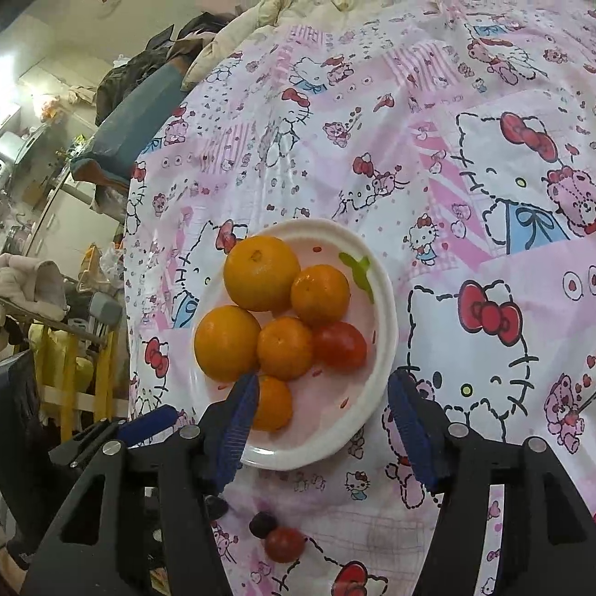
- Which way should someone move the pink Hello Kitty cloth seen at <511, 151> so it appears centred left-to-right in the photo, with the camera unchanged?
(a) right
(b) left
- (b) left
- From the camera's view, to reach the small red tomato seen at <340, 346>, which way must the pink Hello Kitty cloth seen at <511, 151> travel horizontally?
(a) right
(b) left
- (b) left
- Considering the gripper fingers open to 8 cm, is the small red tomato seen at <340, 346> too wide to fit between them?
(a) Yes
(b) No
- (b) No
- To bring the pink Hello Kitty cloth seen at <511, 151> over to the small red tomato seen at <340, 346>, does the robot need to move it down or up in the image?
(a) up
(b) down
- (b) down
